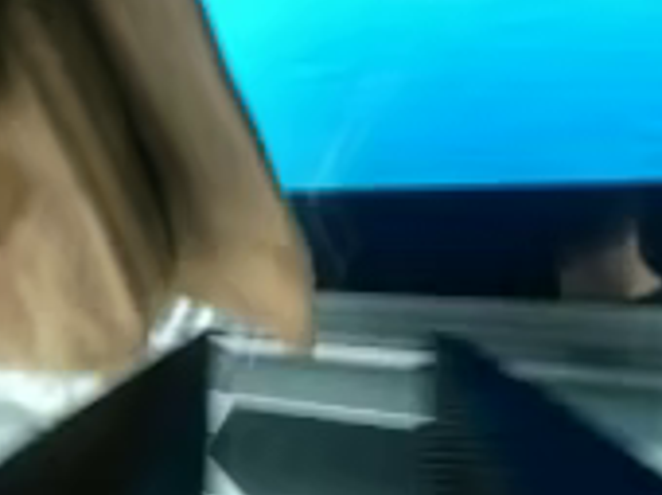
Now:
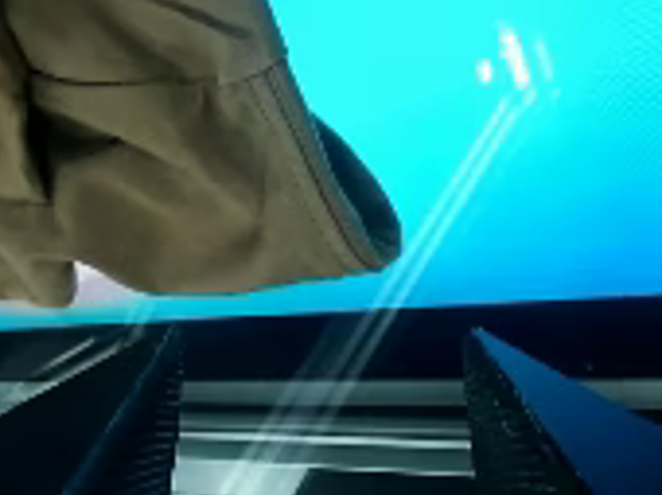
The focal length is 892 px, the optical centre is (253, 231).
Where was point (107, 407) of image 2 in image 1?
on the gripper
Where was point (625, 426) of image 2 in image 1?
on the gripper
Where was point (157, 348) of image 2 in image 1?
on the gripper
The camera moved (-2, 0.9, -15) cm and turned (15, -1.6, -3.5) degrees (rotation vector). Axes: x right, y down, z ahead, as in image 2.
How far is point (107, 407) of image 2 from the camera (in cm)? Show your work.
Match in image 1: it moves with the camera, so can't triangulate
Depth by eye: about 13.8 cm
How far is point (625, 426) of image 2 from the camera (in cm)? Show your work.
Match in image 1: it moves with the camera, so can't triangulate
Depth by eye: about 12.7 cm
